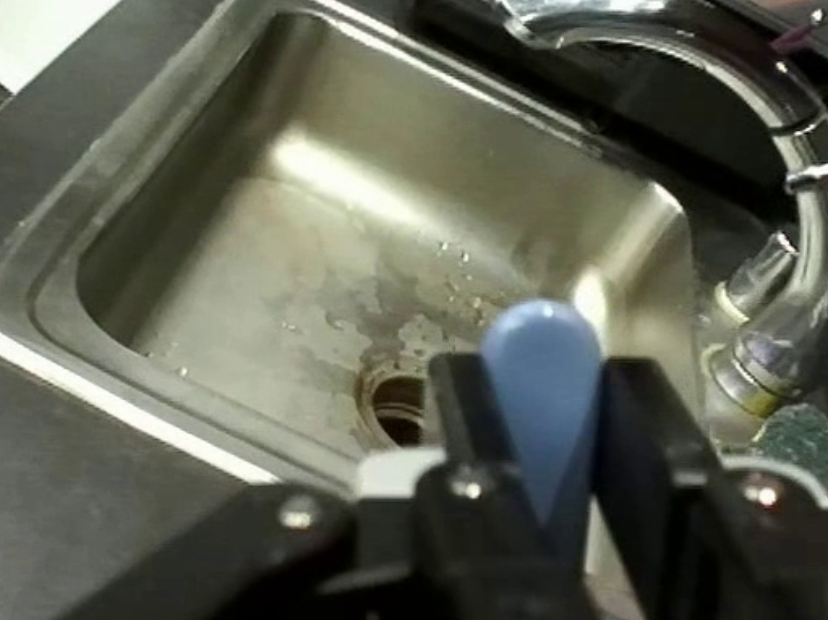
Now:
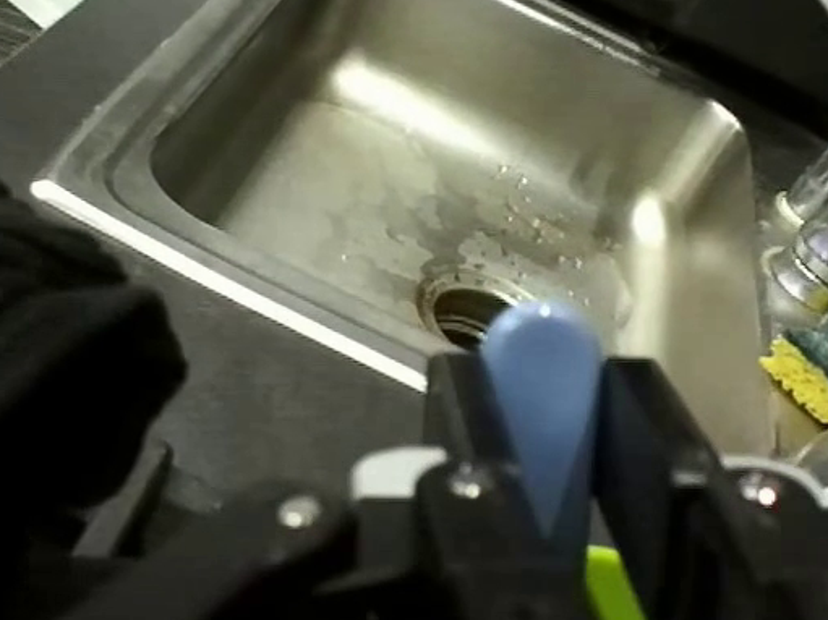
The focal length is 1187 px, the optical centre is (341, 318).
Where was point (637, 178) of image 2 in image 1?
[579, 256]
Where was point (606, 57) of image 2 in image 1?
[549, 137]
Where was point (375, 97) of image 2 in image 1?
[315, 173]
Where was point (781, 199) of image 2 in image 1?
[721, 290]
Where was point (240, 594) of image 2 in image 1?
on the gripper
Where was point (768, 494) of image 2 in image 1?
on the gripper
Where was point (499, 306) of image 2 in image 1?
hidden
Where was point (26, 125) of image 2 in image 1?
out of view
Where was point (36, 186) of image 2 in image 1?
out of view
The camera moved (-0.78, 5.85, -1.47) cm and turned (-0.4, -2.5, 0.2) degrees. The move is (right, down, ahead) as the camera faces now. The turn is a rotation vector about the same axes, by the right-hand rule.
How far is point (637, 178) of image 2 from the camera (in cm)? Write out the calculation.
In image 1: (579, 256)
Lens distortion: small
With the camera's turn undone = (579, 256) rotated by (0.4, 2.5, -0.2) degrees = (633, 246)
Disparity in y = 246 - 178 = 68 px
Pixels from centre = 246 - 318 = -72 px
Depth = (focal length × move down - pixels from centre × move ahead) / disparity = (1187 × 5.85 - (-72) × (-1.47)) / 68 = (6943.95 - 105.84) / 68 = 6838.11 / 68 = 100.6 cm
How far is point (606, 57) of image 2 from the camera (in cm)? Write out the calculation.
In image 1: (549, 137)
Lens distortion: small
With the camera's turn undone = (549, 137) rotated by (0.4, 2.5, -0.2) degrees = (602, 126)
Disparity in y = 126 - 57 = 69 px
Pixels from centre = 126 - 318 = -192 px
Depth = (focal length × move down - pixels from centre × move ahead) / disparity = (1187 × 5.85 - (-192) × (-1.47)) / 69 = (6943.95 - 282.24) / 69 = 6661.71 / 69 = 96.5 cm
